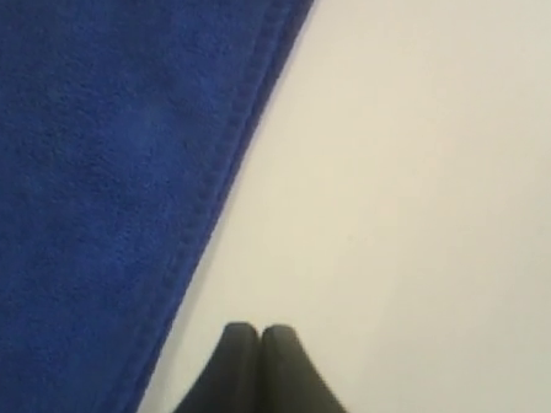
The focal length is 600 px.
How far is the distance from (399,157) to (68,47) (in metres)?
0.105

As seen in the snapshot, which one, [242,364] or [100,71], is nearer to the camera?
[242,364]

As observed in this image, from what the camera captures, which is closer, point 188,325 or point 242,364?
point 242,364

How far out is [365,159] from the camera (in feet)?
0.631

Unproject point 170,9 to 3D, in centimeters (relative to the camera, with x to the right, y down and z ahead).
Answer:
(-3.1, -5.7, 17.7)

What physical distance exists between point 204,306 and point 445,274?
7.7 cm

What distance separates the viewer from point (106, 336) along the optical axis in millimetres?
185

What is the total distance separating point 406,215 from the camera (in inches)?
7.59

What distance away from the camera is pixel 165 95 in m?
0.176

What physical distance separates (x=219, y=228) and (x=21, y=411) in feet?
0.270

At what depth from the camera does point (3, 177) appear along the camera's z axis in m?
0.183

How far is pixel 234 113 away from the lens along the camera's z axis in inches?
6.90

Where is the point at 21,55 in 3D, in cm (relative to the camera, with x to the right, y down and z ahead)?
(-7.5, -4.4, 17.7)

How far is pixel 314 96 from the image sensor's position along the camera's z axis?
0.626 feet

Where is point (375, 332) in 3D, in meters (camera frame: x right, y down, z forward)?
(0.032, 0.040, 0.193)

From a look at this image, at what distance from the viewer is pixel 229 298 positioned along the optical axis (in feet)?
0.625

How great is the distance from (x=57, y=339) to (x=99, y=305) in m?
0.017

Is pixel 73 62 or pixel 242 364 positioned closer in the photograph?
pixel 242 364

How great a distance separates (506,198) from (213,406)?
139 millimetres

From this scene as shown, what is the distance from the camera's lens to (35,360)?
0.605 feet

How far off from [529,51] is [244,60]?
0.090 metres
